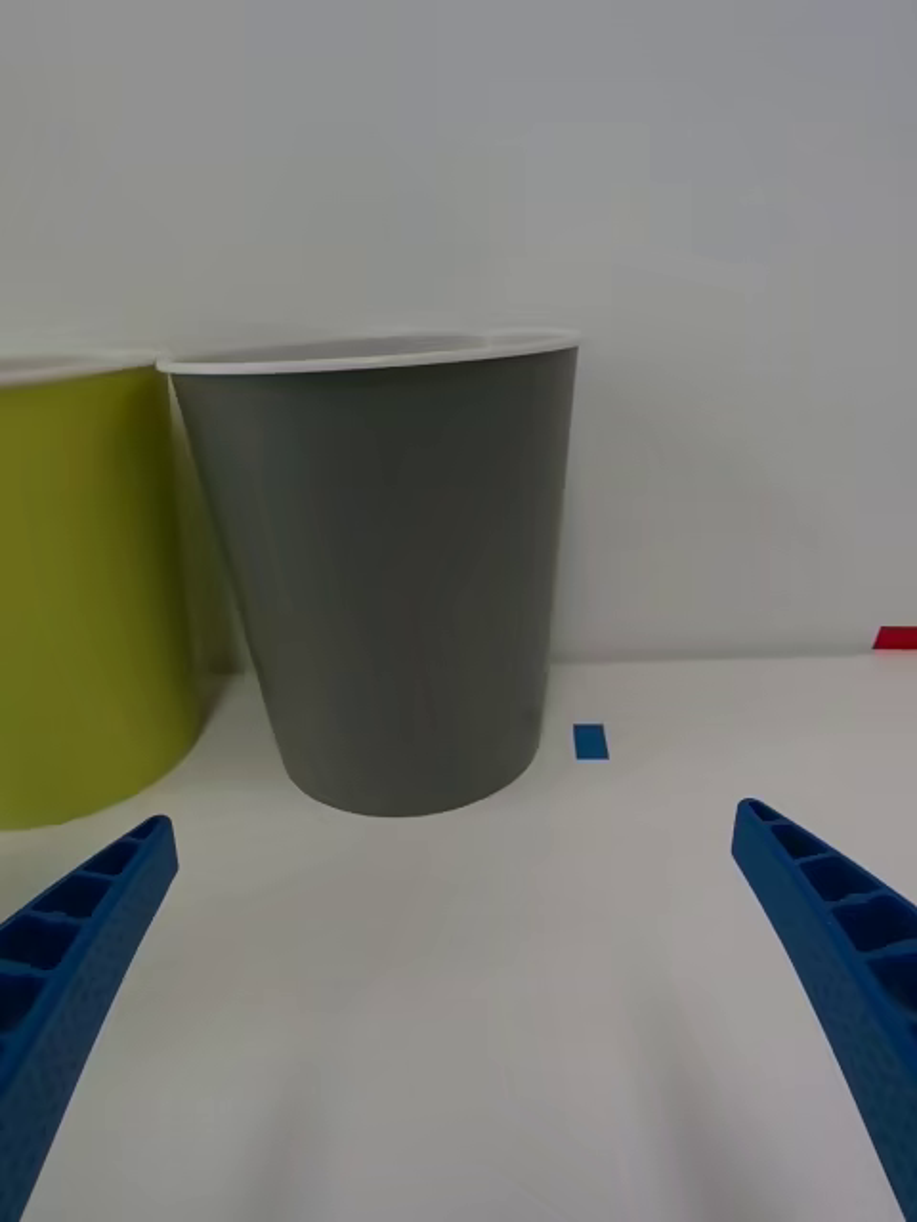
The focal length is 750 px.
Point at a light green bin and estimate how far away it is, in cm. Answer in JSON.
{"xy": [86, 590], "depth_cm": 36.3}
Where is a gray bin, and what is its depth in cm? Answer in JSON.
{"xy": [392, 583], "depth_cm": 32.9}
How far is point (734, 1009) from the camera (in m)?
0.278
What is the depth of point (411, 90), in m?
0.410
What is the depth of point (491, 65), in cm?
40.4
